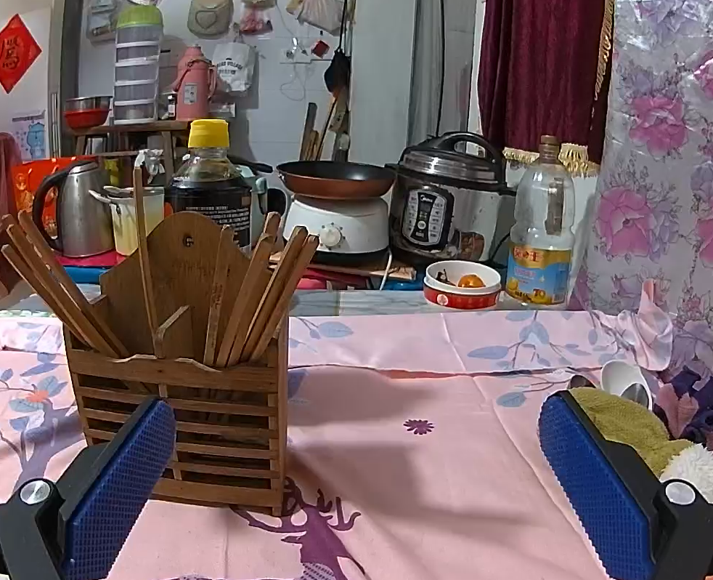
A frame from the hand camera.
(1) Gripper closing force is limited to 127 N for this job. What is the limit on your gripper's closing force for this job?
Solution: My gripper's closing force is limited to 127 N.
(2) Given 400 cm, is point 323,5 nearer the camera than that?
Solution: yes
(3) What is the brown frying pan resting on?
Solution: A white countertop appliance
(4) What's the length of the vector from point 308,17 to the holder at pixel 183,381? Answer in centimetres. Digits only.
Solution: 235.2
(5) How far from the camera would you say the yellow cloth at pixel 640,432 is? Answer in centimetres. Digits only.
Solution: 28.0
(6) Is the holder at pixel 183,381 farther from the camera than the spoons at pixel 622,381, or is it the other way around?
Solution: spoons
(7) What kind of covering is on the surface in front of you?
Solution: A pink patterned cloth
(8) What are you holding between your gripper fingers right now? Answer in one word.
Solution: Nothing
